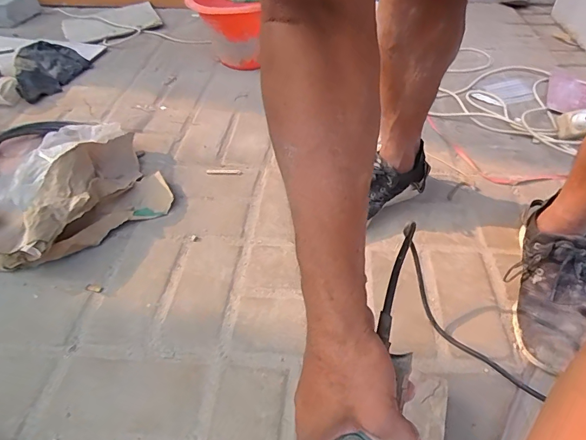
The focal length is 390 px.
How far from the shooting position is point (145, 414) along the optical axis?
1.753ft

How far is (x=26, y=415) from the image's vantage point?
0.54 meters

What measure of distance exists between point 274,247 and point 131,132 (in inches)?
17.59

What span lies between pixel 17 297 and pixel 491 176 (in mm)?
897

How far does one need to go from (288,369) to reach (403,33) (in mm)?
497

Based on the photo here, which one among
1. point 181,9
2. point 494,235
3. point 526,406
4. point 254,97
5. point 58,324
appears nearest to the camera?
point 526,406

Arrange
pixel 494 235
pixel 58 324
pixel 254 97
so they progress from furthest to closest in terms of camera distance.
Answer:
1. pixel 254 97
2. pixel 494 235
3. pixel 58 324

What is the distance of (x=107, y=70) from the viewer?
1.20m

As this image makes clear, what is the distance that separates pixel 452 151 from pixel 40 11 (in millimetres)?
1590

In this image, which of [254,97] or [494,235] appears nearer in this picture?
[494,235]

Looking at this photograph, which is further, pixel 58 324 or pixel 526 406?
pixel 58 324

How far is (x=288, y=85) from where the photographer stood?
29.8cm

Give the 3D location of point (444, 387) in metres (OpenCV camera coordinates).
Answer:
(0.190, 0.208, 0.492)

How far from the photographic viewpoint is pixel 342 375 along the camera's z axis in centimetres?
28.6

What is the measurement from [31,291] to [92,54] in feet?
2.88

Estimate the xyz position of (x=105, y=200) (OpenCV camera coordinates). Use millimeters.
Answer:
(-340, -38, 754)

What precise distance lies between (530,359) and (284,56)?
1.755ft

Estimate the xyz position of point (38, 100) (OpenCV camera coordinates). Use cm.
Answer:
(-65.4, -31.1, 106.1)

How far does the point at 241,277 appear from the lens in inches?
26.65

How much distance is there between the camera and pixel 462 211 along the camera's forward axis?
743 mm

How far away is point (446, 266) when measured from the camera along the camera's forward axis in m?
0.67

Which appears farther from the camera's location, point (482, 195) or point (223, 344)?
point (482, 195)

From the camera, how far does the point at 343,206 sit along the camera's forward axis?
11.62 inches
